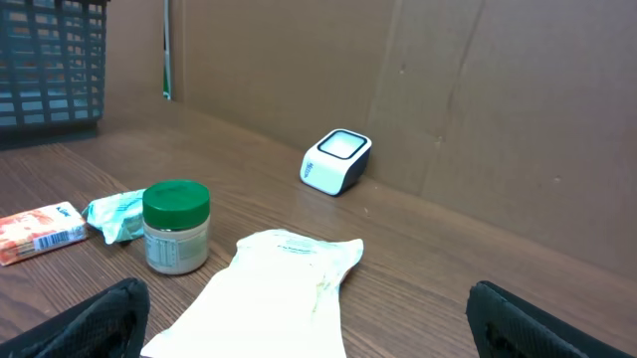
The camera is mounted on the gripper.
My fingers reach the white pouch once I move 47 mm to the left, 160 mm down and 142 mm forward.
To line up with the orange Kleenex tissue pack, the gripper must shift left.
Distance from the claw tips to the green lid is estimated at 271 mm.
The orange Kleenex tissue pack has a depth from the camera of 336 mm.
